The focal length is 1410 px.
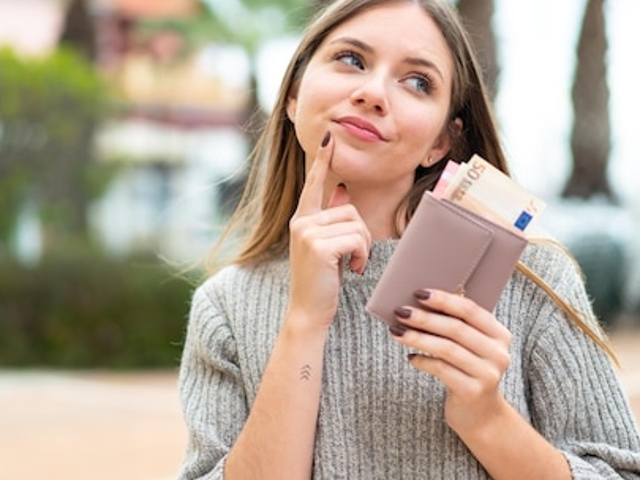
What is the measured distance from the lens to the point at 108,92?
1423 cm

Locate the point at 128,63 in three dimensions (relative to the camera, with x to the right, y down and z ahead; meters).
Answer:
(-5.23, -4.82, 38.55)

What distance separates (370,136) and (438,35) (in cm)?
22

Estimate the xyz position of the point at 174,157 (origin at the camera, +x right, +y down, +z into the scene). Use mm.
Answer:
(-4004, -2285, 38845)

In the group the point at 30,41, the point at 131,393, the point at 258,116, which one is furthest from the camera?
the point at 30,41

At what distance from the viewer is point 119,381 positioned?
38.2 ft

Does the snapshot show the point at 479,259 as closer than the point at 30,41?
Yes

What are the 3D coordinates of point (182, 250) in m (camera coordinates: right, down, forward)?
(-1.30, 0.10, 13.30)

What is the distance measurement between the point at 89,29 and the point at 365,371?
25.3m

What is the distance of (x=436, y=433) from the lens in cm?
203

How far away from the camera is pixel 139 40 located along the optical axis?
3590cm

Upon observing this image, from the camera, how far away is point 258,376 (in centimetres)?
211

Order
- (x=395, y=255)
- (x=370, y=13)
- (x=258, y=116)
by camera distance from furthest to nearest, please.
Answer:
(x=258, y=116)
(x=370, y=13)
(x=395, y=255)

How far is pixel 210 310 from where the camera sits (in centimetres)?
219

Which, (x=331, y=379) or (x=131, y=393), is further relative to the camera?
(x=131, y=393)

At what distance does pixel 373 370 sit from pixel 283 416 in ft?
0.57

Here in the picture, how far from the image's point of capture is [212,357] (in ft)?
7.01

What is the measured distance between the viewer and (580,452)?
204cm

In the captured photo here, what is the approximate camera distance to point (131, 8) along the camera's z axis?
40746mm

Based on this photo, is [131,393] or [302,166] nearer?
[302,166]

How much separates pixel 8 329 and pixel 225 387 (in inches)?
421

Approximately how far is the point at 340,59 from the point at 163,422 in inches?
291

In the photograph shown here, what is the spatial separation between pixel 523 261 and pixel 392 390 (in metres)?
0.28
